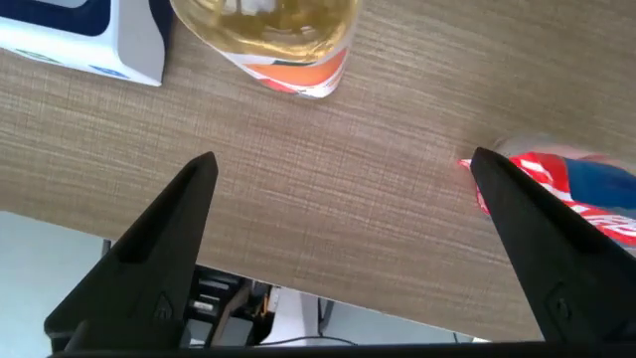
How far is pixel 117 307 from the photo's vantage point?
65 millimetres

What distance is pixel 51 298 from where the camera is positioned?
102.9cm

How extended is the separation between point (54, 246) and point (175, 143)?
3.641ft

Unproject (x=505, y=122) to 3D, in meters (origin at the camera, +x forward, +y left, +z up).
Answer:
(0.211, -0.123, 0.035)

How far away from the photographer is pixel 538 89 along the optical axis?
0.208 metres

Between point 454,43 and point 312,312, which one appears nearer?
point 454,43

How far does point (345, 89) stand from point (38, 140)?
0.684ft

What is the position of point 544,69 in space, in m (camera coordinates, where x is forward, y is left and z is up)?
(0.207, -0.146, 0.069)

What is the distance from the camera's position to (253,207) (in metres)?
0.219

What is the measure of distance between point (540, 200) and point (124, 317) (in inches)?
4.11

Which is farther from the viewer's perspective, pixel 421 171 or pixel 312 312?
pixel 312 312

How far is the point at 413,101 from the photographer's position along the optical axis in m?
0.210

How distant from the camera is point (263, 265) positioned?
223 mm

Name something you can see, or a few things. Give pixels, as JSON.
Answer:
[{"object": "red-blue packet", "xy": [586, 194]}]

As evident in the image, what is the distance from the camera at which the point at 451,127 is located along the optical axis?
212 millimetres

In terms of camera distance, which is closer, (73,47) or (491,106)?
(73,47)

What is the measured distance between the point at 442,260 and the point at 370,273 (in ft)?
0.165

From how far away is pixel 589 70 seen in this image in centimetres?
20.7
